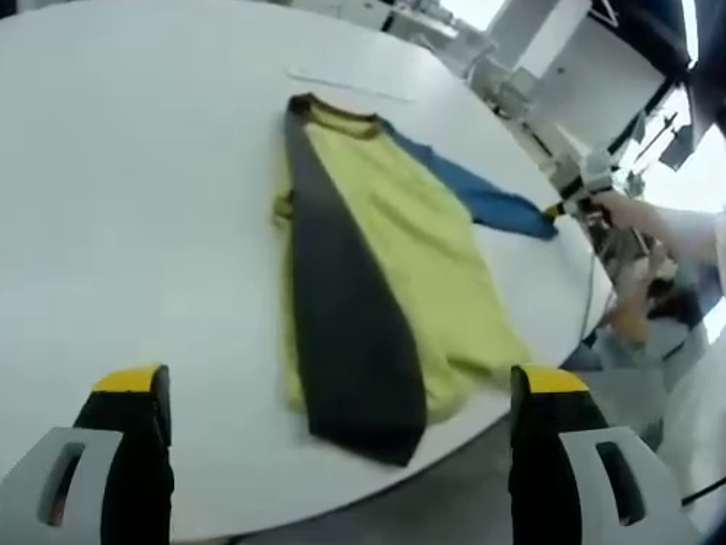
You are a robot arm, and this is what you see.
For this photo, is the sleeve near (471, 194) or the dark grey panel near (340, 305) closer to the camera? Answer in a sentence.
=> Comparing the sleeve near (471, 194) and the dark grey panel near (340, 305), the smaller distance from the camera belongs to the dark grey panel.
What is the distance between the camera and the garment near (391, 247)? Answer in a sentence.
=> From the lens, the garment near (391, 247) is about 31.9 cm away.
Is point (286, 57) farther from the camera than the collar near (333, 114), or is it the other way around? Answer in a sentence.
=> From the camera's viewpoint, the farther of point (286, 57) and the collar near (333, 114) is point (286, 57).
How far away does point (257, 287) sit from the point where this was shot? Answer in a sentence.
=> The image puts point (257, 287) at a depth of 24.0 cm.
